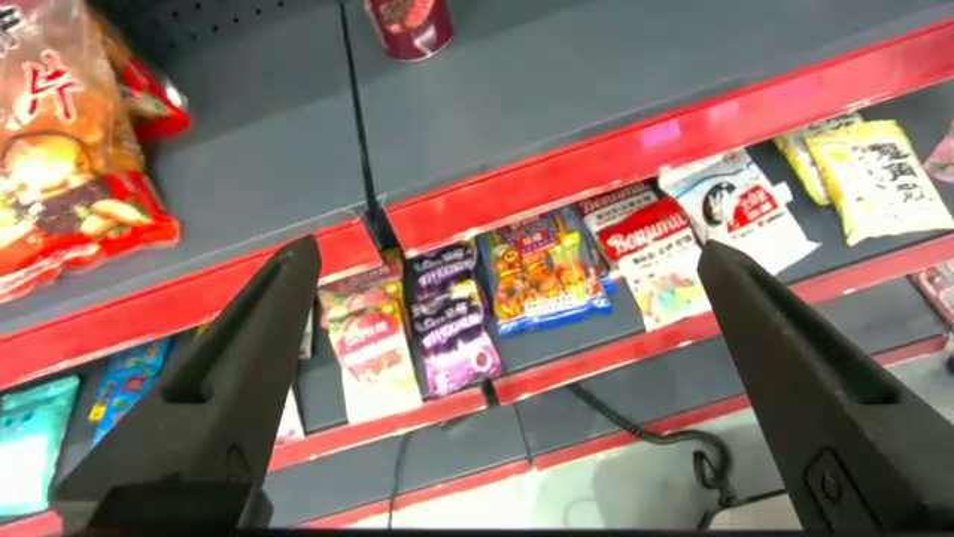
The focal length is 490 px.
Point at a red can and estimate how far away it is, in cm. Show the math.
Pixel: (412, 21)
Edge pixels: (376, 30), (452, 30)
Size in pixels = 452 - 376 = 76 px
Actual size ≈ 6.4 cm
Distance from the camera = focal length * actual size / size in pixels = 490 * 6.4 / 76 = 41.3 cm
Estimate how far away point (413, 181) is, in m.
0.345
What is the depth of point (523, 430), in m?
1.048
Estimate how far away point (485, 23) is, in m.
0.427
